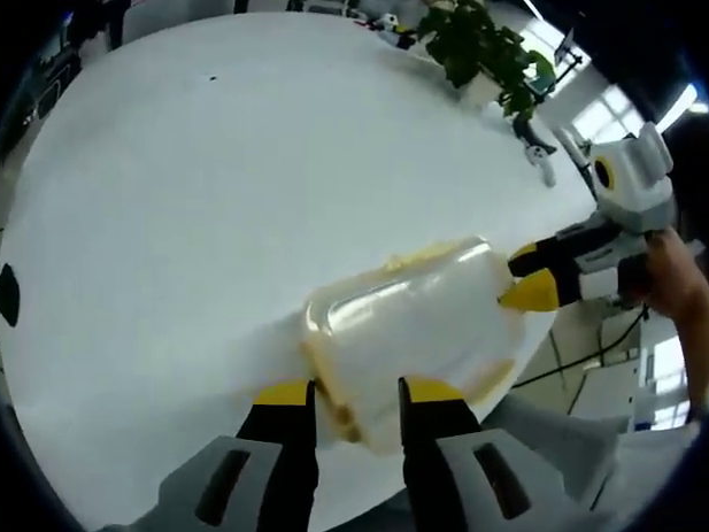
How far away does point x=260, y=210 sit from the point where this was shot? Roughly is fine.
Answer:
approximately 0.21 meters
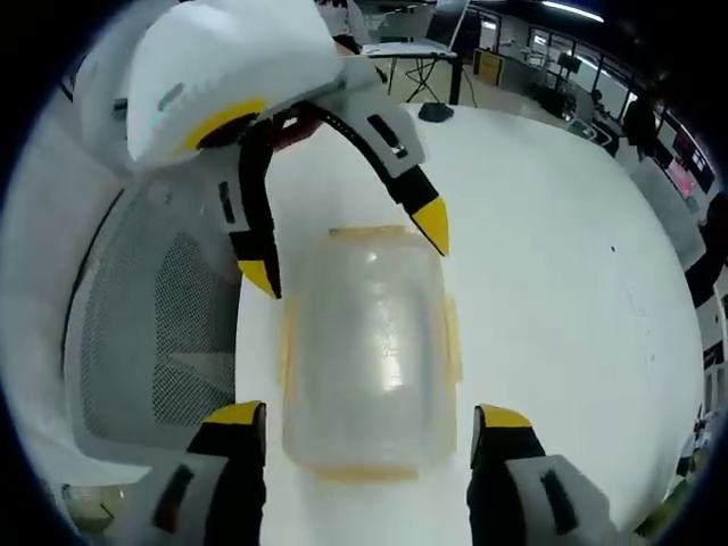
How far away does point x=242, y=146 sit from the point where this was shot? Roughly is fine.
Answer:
approximately 0.09 meters
